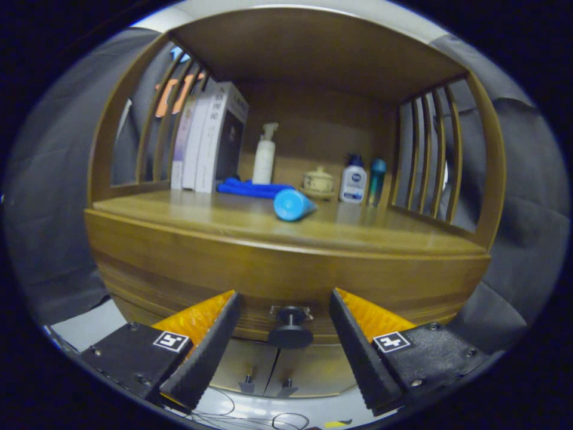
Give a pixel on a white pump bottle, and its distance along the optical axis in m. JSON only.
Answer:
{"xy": [264, 157], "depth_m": 0.428}

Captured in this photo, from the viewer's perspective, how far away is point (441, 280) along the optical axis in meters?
0.140

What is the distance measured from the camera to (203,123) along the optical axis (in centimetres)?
31.0

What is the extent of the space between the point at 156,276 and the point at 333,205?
12.54 inches

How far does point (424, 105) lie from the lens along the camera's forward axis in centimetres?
27.3

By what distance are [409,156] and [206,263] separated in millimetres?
504

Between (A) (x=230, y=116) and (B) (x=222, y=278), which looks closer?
(B) (x=222, y=278)

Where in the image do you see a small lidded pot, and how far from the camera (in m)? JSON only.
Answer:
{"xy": [318, 180], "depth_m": 0.410}

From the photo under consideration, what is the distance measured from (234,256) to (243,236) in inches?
0.73

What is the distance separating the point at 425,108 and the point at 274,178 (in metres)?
0.429

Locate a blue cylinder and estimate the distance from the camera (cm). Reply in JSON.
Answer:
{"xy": [293, 204], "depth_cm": 19.4}

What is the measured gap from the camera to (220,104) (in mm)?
298

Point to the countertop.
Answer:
(236, 218)

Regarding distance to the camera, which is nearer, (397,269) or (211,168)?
(397,269)

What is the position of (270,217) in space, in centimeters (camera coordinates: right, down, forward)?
(-1.7, 0.3, 19.6)

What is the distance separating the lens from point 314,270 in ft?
0.449

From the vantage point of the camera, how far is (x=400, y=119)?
0.398 m

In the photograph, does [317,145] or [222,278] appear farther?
[317,145]

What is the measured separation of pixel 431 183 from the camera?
0.300m

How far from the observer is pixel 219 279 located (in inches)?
5.52

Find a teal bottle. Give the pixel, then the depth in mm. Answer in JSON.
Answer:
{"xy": [376, 179], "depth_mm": 452}

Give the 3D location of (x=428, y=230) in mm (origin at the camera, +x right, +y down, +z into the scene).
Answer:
(205, 24, 222)
